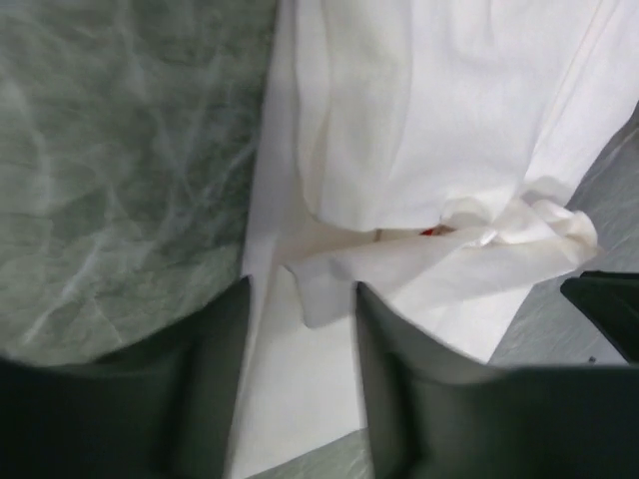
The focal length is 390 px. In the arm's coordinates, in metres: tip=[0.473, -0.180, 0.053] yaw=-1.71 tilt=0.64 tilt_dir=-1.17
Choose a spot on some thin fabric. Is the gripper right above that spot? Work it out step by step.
Thin fabric: pixel (417, 115)
Spot straight below the gripper: (293, 278)
Error right in the image ~ 0.068 m
Error up in the image ~ 0.052 m
Image right, in the arm's axes = (cos(yaw), sin(yaw)) = (cos(-1.71), sin(-1.71)) = (-0.139, -0.990)
Image up, in the arm's axes = (-sin(yaw), cos(yaw)) = (0.990, -0.139)
Move = error right * image right + error up * image up = 0.068 * (-0.139, -0.990) + 0.052 * (0.990, -0.139) = (0.042, -0.075) m
Target = tip + move = (0.473, -0.180) + (0.042, -0.075) = (0.515, -0.255) m
Length of the move = sqrt(0.042**2 + (-0.075)**2) = 0.086 m
Lined up (within 0.02 m)? 0.086 >= 0.02, so no
